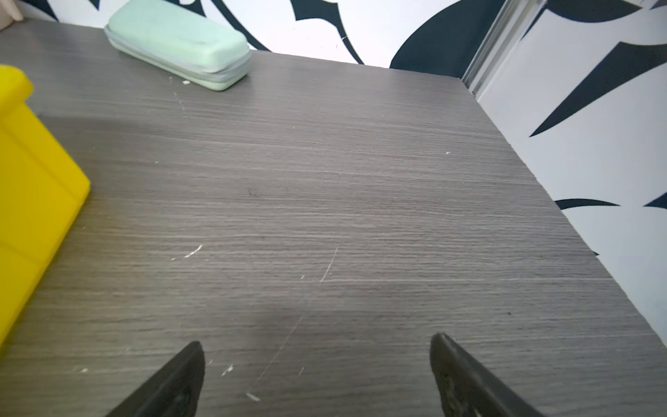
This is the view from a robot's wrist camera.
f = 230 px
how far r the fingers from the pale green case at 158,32 About 317 millimeters straight-line.
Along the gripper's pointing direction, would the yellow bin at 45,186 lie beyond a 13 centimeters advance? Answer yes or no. No.
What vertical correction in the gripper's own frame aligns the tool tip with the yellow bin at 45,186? You'd move 37 millimeters up.
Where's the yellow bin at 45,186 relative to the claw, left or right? That's left.
